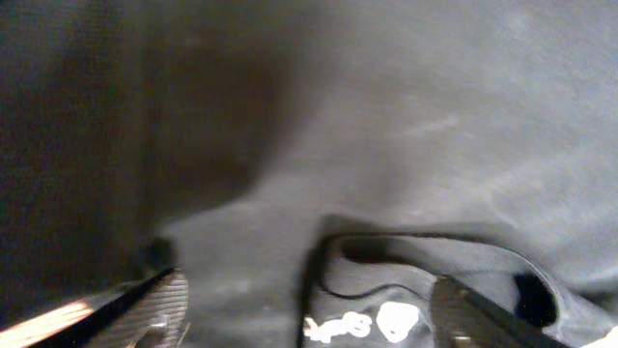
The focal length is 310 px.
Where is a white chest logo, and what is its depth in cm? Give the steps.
Pixel: (352, 324)
Edges: (303, 332), (371, 323)
Size in the image = √((371 − 303)² + (332 − 323)²) = 69 px
Physical size ≈ 2.9 cm
Distance = focal length × physical size / size in the image = 310 × 2.9 / 69 = 13.0 cm
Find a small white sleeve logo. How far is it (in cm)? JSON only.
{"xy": [398, 314], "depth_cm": 13.4}
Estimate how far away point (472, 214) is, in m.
0.13
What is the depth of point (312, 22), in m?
0.09
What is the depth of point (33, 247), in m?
0.10
